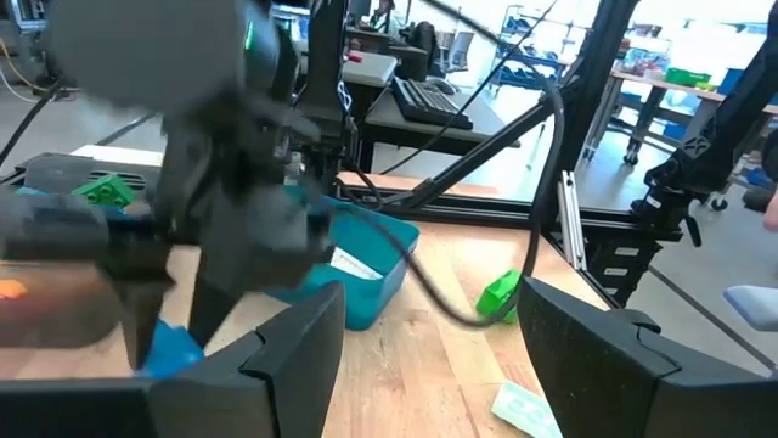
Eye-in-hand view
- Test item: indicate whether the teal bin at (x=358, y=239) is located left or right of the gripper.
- left
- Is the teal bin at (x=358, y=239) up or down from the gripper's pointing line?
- down
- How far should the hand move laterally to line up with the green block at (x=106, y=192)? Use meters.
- left: 0.30 m
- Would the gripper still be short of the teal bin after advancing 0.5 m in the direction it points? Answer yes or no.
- no
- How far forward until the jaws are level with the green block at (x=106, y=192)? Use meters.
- 0.28 m
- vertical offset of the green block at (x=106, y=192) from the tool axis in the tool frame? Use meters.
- down: 0.05 m
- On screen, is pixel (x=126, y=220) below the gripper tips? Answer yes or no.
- no
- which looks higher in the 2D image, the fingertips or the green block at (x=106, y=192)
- the green block at (x=106, y=192)
